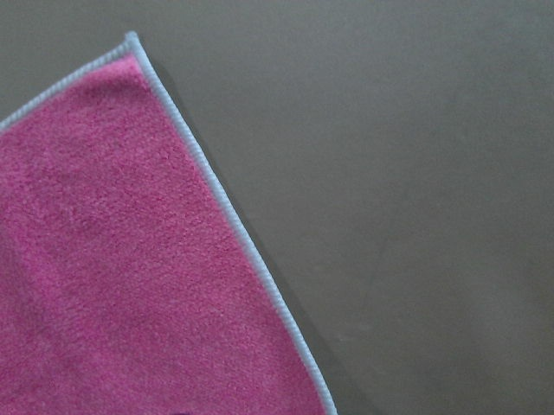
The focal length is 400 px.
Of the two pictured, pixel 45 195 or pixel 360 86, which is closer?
pixel 360 86

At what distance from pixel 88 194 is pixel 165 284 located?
0.211ft

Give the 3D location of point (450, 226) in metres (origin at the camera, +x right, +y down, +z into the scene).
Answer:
(0.080, 0.009, 0.185)

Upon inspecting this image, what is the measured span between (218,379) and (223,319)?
0.102 ft

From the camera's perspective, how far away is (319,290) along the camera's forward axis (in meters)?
0.196

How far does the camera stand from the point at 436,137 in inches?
7.31

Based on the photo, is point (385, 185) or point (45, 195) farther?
point (45, 195)

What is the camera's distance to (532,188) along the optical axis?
0.179 m

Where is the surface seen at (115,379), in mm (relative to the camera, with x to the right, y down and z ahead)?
(-87, 93, 214)

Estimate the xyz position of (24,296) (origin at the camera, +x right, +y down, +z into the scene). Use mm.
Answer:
(-141, 50, 221)

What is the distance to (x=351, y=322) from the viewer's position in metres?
0.194

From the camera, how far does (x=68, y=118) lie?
0.216 meters

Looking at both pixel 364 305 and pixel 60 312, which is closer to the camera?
pixel 364 305

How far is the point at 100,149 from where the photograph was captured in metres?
0.213

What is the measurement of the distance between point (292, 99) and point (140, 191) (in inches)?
3.60

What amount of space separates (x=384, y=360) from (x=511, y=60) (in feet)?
0.494

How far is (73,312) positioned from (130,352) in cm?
3.9

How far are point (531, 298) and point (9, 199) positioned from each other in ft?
0.889

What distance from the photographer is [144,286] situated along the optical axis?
21.0cm

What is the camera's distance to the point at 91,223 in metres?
0.215

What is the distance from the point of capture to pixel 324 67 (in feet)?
0.636
